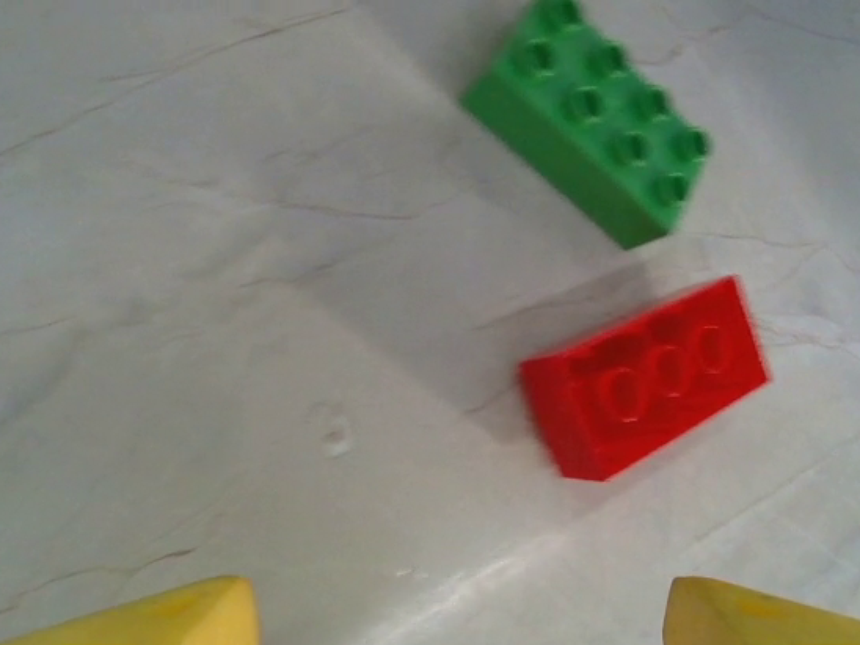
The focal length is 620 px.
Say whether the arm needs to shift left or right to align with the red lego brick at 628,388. right
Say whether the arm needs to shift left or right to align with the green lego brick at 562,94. right
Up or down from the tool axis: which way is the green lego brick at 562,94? up
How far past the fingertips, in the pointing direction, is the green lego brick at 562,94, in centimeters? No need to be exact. 9
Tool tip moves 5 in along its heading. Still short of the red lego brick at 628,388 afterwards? No.
